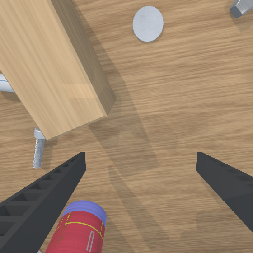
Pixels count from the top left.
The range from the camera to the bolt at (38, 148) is 0.149 m.
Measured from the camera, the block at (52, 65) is 0.073 m away.
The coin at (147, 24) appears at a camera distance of 0.119 m.
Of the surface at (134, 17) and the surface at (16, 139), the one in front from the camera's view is the surface at (134, 17).
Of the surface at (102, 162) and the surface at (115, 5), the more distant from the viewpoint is the surface at (102, 162).
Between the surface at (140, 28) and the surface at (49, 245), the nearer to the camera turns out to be the surface at (140, 28).
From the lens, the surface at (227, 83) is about 0.134 m away.
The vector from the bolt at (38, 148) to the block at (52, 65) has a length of 0.105 m.
